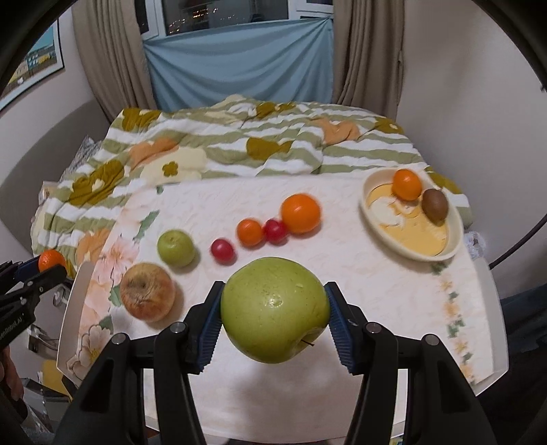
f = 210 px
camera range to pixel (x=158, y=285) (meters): 0.204
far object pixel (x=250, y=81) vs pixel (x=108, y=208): pixel (x=250, y=81)
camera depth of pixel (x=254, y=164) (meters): 0.715
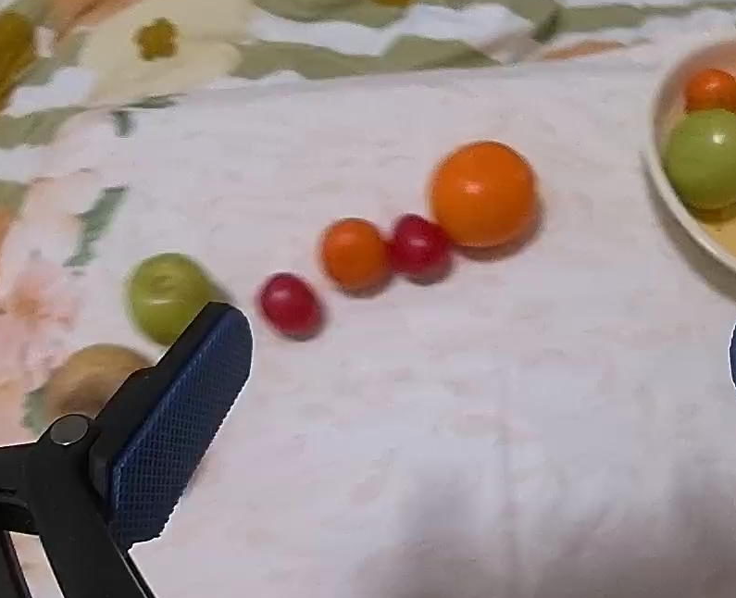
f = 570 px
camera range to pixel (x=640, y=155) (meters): 0.306
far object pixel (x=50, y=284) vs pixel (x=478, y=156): pixel (x=50, y=284)
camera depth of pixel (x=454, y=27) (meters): 0.561
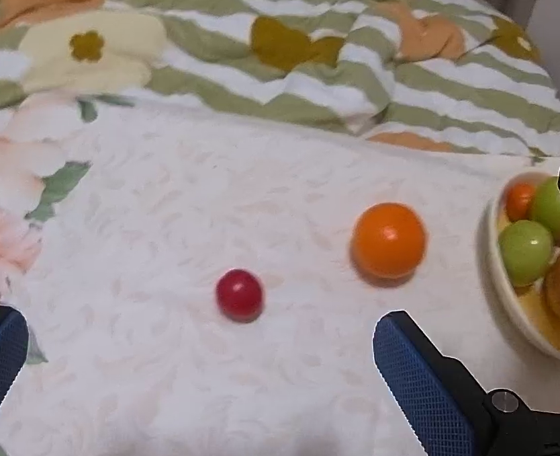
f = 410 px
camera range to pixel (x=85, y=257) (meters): 0.281
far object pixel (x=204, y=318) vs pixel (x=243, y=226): pixel (x=243, y=226)
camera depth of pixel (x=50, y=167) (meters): 0.314
